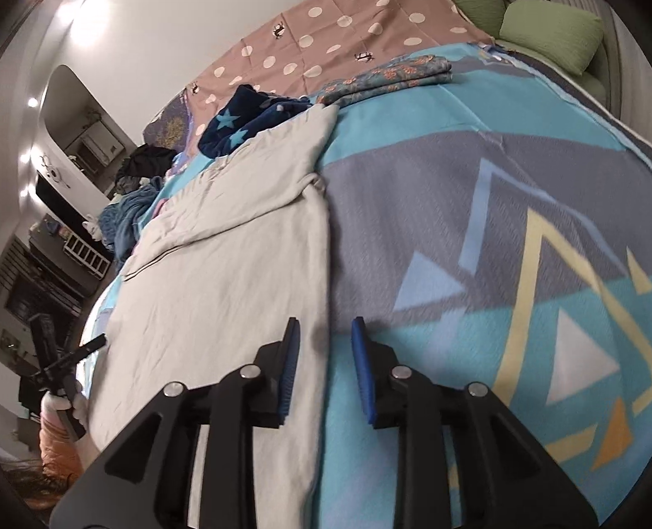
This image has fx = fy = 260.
How far into the scene is point <205, 313>, counting from the camera?
a: 19.1 centimetres
b: 9.8 centimetres
a: 19.1 centimetres
Is point <236, 104> in front of point <418, 398>, as seen from the camera?
a: Yes
b: No
b: No
Tell me which of point <495, 117> and point <350, 349> sits nearer to the lens.
a: point <495, 117>
b: point <350, 349>
b: point <350, 349>
distance camera point <415, 118>
a: 10.8 centimetres
b: 22.3 centimetres
c: 2.5 centimetres
d: 5.2 centimetres
b: 22.3 centimetres
Is point <250, 209> at less than 40 centimetres from the camera?
a: No
b: Yes
b: Yes
Now find how far point <236, 104> is from point <205, 313>.
a: 44.3 centimetres
b: 71.7 centimetres
c: 27.4 centimetres
a: 44.3 centimetres
Give me the direct distance from point <350, 349> to point <415, 118>.
a: 23.5 centimetres
b: 5.1 centimetres
c: 10.9 centimetres
a: 23.5 centimetres
